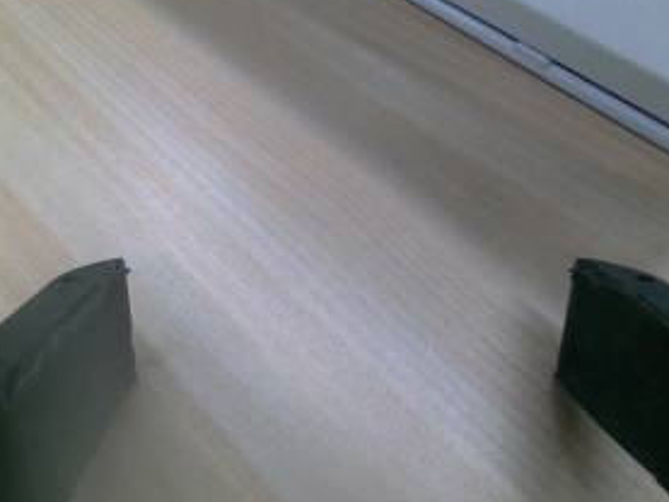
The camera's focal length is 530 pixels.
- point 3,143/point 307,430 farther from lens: Point 3,143.
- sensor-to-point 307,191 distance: 15.5cm.
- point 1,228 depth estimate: 14.1cm.
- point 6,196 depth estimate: 14.6cm.
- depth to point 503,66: 18.8cm.
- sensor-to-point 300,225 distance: 14.9cm.
